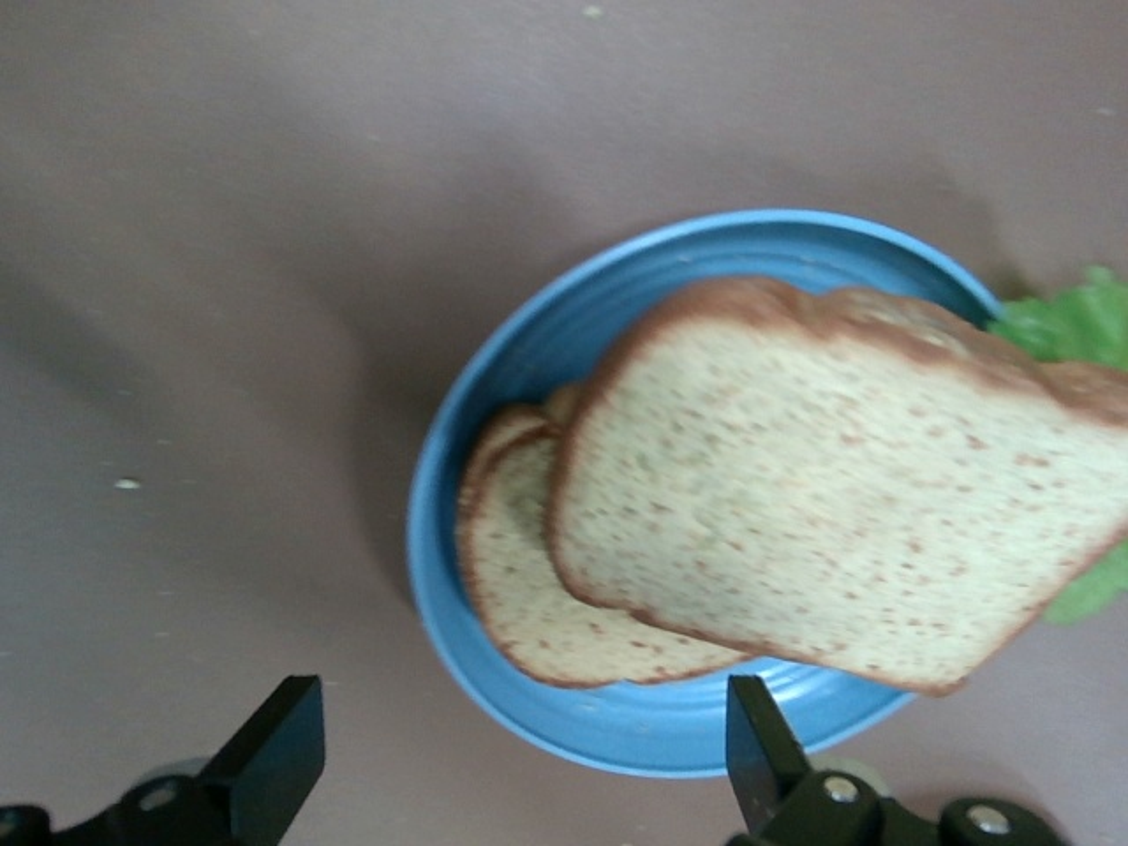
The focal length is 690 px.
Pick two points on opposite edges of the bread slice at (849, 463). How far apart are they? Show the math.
Physical span ≈ 9.5 cm
Endpoints: (803, 660), (889, 295)
Span in the image = √((889 − 803)² + (660 − 295)²) = 375 px
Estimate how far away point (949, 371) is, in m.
0.140
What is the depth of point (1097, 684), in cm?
29.5
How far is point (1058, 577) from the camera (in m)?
0.161
